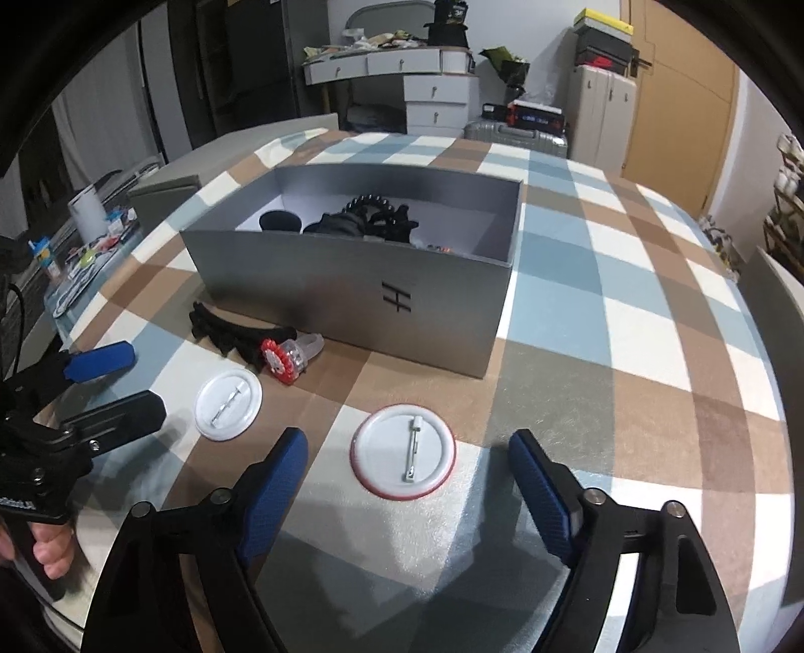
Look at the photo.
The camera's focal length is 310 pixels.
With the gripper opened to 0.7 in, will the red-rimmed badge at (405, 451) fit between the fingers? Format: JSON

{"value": false}

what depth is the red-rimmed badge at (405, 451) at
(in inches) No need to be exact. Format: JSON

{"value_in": 5}

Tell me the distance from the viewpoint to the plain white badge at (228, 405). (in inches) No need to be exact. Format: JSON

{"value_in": 5}

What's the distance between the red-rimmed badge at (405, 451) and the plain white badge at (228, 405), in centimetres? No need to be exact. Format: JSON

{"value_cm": 9}

